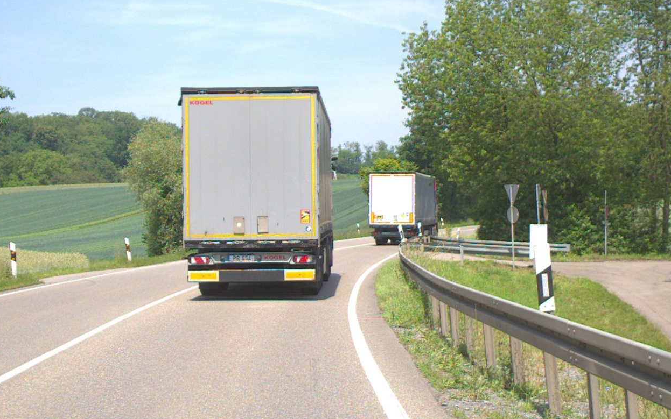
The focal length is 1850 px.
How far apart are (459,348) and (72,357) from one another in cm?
469

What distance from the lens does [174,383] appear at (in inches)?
681

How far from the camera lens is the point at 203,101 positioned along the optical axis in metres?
33.5

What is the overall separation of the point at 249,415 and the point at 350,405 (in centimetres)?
117

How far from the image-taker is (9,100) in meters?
62.9

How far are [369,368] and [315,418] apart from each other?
4911 millimetres

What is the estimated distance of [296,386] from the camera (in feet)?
55.5

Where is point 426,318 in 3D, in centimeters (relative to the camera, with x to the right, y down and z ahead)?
(134, 160, 2727)

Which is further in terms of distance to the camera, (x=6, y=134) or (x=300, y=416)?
(x=6, y=134)

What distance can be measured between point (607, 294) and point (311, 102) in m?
28.9

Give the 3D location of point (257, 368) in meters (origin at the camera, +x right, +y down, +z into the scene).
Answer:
(-0.81, 1.63, 19.02)

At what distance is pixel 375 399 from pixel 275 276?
703 inches

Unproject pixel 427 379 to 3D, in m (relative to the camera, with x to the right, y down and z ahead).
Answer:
(0.88, 1.63, 17.77)

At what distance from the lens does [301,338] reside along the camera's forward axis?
78.1 ft

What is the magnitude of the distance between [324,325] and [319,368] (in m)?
7.23

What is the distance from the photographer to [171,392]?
16242mm

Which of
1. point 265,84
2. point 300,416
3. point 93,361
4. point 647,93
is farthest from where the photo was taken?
point 647,93

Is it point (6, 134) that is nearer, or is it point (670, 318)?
point (670, 318)

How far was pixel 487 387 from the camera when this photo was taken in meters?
16.7

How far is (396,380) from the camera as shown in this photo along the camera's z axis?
1759cm

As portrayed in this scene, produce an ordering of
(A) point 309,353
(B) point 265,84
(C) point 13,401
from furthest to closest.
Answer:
(B) point 265,84, (A) point 309,353, (C) point 13,401

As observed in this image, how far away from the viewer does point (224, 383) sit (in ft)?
56.5

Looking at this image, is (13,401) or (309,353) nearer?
(13,401)
